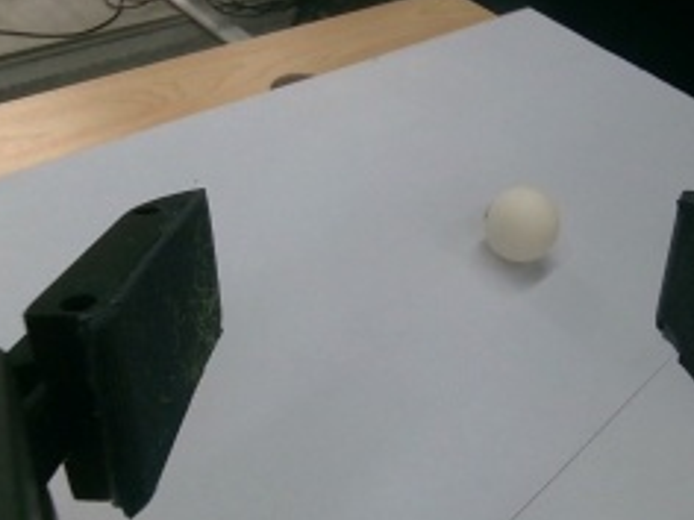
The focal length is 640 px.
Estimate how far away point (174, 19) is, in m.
1.91
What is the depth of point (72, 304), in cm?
7.5
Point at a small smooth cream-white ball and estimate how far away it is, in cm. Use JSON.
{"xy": [521, 215], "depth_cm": 32.1}
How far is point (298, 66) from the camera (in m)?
0.50
